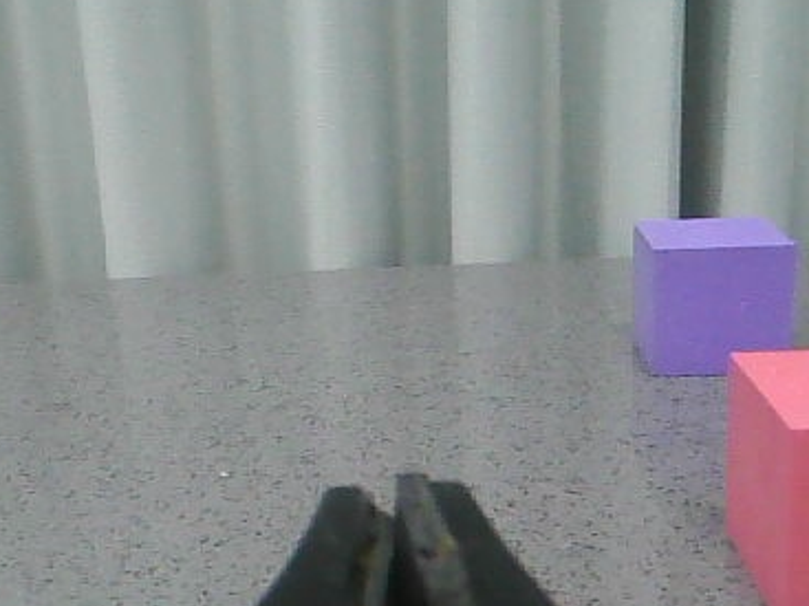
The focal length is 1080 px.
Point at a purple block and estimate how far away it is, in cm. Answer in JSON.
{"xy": [713, 280], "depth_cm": 47.6}
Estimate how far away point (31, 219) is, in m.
0.749
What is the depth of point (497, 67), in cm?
68.0
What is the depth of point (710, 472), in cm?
39.4
